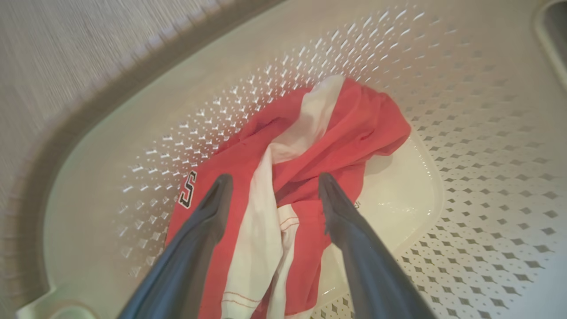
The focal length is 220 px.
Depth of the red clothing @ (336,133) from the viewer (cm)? 16.5 cm.
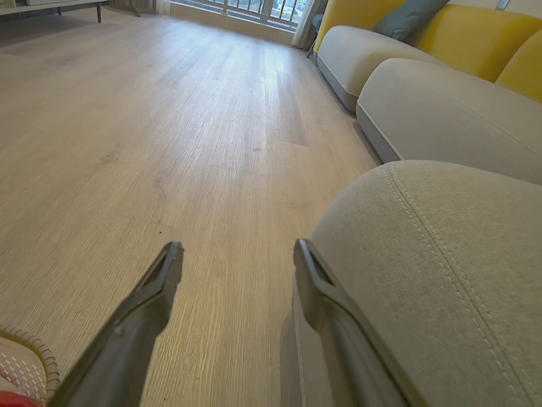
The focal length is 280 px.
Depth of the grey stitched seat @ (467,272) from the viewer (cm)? 20.7 cm.
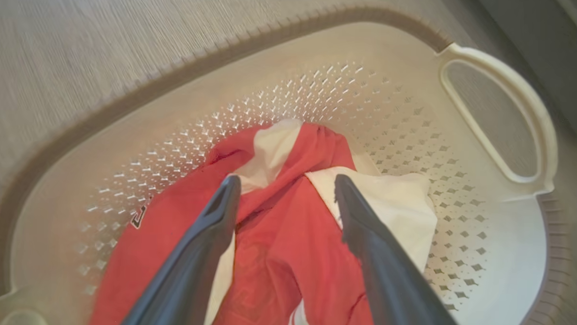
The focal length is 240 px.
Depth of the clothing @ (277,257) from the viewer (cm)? 16.2 cm.
